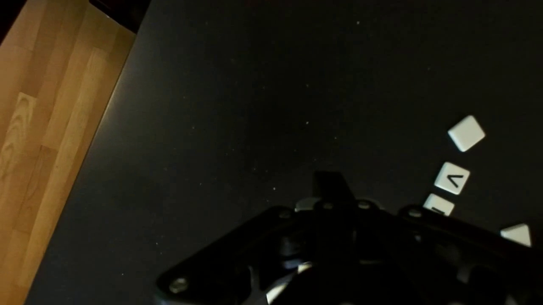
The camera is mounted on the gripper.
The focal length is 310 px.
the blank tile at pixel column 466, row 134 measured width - 2.0 centimetres
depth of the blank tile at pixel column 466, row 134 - 21.5 centimetres
